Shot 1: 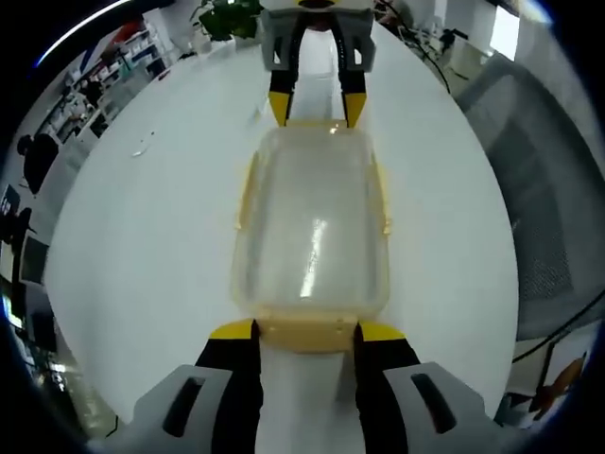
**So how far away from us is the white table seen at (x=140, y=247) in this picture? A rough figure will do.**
about 0.18m

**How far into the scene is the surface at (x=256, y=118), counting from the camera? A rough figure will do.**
about 0.24m

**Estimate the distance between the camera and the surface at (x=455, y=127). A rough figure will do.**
about 0.22m

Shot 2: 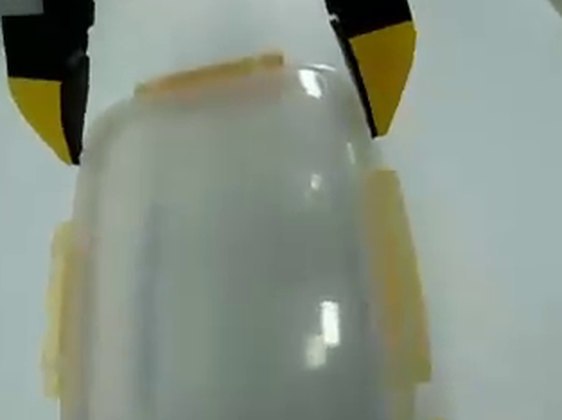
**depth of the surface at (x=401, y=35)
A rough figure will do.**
about 0.10m

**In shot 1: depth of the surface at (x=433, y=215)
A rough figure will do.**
about 0.17m

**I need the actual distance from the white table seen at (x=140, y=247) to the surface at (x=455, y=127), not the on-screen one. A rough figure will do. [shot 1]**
about 0.47m

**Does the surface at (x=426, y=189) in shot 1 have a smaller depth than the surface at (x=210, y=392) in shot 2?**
no

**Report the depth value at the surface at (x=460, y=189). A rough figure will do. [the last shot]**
about 0.18m

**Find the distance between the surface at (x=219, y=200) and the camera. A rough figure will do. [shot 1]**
about 0.19m

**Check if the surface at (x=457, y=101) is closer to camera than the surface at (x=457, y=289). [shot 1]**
no

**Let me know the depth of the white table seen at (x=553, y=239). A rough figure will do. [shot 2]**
about 0.17m

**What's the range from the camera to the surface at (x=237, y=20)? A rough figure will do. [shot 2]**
about 0.26m

